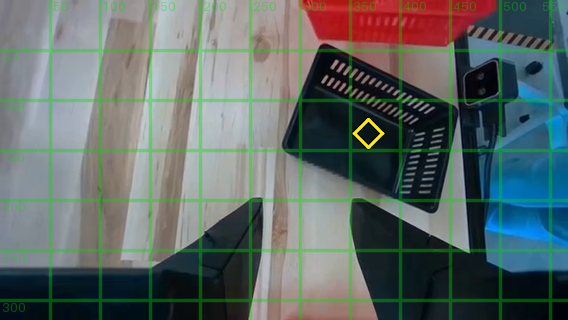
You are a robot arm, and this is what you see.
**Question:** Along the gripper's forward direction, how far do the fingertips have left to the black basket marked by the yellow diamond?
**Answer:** Roughly 22.0 cm ahead of the tips.

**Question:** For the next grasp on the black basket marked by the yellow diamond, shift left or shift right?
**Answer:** Right, as far as I can tell.

